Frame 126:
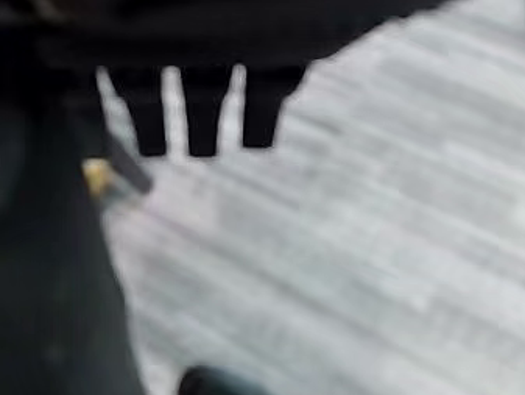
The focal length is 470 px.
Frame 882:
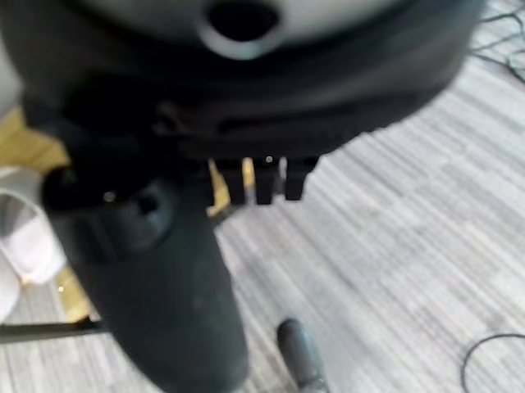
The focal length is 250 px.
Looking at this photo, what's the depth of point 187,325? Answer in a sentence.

The depth at point 187,325 is 2.8 inches.

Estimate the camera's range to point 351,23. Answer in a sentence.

Point 351,23 appears at a camera distance of 1.6 inches.

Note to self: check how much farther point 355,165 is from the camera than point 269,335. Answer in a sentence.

From the camera, point 355,165 is more distant than point 269,335 by 3.0 inches.

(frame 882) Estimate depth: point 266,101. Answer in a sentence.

Point 266,101 appears at a camera distance of 1.9 inches.

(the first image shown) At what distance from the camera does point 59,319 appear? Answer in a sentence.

The photo places point 59,319 at a depth of 2.6 inches.

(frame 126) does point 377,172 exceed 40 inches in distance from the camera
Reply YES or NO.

NO

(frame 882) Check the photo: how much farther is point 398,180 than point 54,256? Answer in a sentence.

The depth gap between point 54,256 and the farther point 398,180 is 7.9 inches.

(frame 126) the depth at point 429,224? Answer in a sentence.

The camera's distance to point 429,224 comes out to 24.1 inches.

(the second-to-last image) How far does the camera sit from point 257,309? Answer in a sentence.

Along the camera's viewing axis, point 257,309 is 23.6 inches out.

